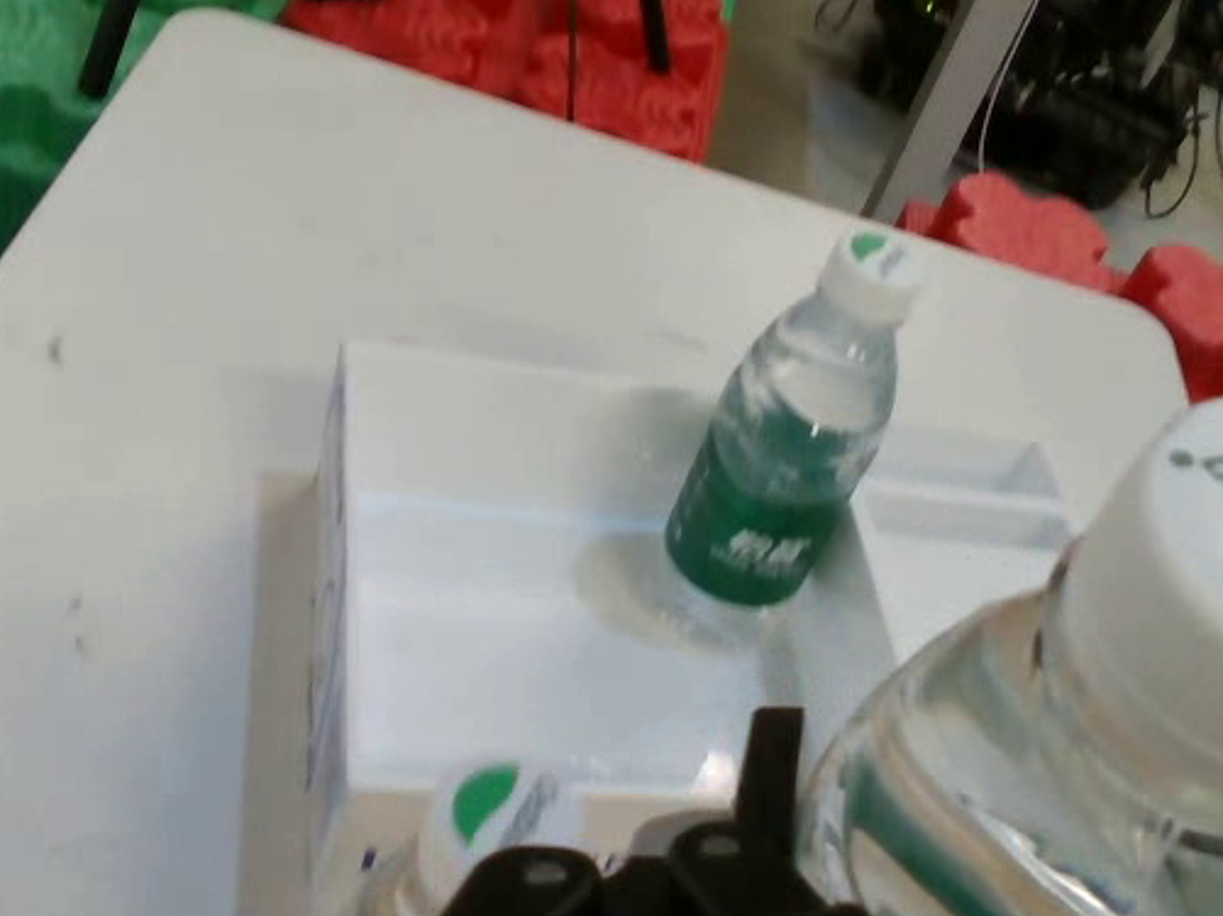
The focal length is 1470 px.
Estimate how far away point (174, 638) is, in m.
0.527
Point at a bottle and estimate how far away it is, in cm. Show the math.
Position in the image: (801, 411)
Edges: (730, 377), (873, 458)
Size in the image = √((873 − 730)² + (458 − 377)²) = 164 px
Actual size ≈ 5.9 cm
Depth = focal length × actual size ÷ size in the image = 1470 × 5.9 ÷ 164 = 52.9 cm
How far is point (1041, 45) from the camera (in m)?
2.042
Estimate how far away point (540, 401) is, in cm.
57.4
